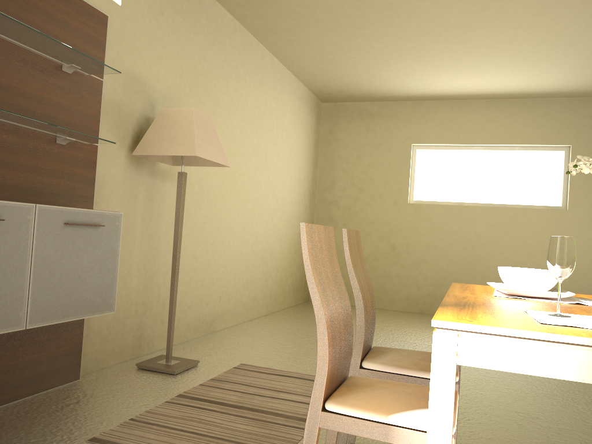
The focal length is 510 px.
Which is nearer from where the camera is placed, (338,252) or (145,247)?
(145,247)

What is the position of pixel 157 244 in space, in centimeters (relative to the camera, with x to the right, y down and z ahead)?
(-105, 17, 390)

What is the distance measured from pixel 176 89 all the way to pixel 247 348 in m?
2.18

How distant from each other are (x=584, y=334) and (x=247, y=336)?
3.84m

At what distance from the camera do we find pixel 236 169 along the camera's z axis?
510 cm

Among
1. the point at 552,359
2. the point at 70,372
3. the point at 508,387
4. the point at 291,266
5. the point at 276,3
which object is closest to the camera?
the point at 552,359

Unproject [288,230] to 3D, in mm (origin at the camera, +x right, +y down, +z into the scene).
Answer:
(-94, 116, 6654)

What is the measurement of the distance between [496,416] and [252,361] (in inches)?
68.9

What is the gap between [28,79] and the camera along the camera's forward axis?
2.66 meters

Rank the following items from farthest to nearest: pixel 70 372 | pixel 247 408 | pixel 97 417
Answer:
pixel 70 372, pixel 247 408, pixel 97 417

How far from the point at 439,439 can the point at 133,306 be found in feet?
9.33

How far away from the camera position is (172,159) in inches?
153

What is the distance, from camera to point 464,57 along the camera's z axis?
18.0ft

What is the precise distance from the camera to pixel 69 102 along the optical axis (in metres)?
2.93

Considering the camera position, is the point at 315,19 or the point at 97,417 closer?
the point at 97,417

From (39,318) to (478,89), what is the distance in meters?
5.88

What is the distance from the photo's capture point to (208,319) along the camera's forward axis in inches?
186

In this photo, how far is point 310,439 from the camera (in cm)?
159

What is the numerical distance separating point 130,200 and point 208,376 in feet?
4.31

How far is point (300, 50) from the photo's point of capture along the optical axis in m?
5.62

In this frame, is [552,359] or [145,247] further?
[145,247]

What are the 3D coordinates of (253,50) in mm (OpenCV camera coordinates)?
(-441, -1786, 5324)

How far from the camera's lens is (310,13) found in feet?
15.3
